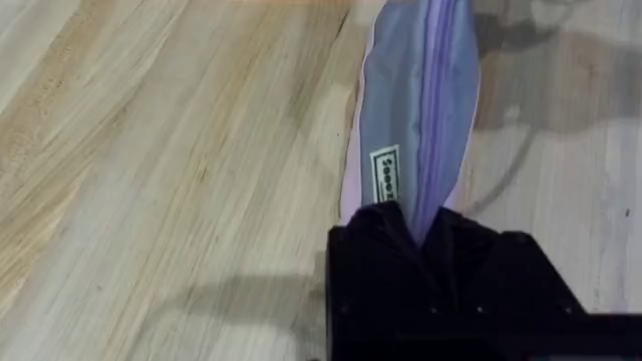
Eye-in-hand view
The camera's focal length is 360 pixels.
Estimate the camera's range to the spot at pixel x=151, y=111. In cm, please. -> 29.0cm.
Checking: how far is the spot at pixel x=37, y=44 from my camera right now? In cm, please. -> 31.2cm.
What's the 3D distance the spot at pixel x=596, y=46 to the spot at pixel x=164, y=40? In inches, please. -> 14.5in.
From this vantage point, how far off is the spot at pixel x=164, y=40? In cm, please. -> 31.3cm.
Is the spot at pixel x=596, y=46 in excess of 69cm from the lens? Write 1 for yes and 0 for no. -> 0
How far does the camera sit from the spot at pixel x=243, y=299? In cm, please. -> 24.4cm.
